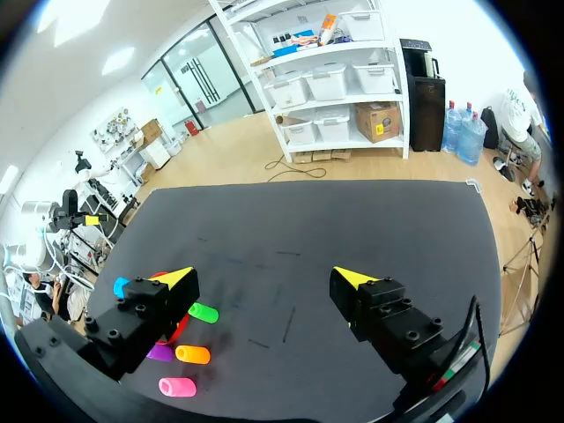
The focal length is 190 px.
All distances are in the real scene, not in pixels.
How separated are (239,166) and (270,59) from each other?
4.278 feet

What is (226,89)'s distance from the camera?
126.63 inches

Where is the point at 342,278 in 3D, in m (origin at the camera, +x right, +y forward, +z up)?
(0.040, 0.093, -0.040)

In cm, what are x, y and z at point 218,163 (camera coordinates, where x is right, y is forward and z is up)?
(-70.9, 243.1, 57.9)

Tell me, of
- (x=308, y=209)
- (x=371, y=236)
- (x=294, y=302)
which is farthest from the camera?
(x=308, y=209)

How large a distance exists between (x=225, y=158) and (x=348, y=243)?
242.2cm

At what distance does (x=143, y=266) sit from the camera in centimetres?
43.8

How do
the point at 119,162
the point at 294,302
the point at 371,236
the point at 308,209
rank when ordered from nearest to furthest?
the point at 294,302, the point at 371,236, the point at 308,209, the point at 119,162

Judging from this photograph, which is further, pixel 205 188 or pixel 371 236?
pixel 205 188

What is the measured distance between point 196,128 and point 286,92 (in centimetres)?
361.5

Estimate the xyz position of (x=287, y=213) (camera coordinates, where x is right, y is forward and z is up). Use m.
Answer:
(0.034, 0.378, -0.016)

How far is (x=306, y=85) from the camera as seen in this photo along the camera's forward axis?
1203 mm

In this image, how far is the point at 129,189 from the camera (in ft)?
10.792

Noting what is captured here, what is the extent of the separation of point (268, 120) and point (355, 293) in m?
3.157

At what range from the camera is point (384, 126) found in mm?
1134

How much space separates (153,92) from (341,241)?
5380 mm

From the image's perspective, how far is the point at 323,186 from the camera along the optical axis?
390mm

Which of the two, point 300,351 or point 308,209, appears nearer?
point 300,351

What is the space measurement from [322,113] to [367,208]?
1402 mm

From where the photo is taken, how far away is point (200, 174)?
96.26 inches

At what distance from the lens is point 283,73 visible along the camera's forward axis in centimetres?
142.5

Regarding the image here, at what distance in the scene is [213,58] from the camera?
266.9 cm
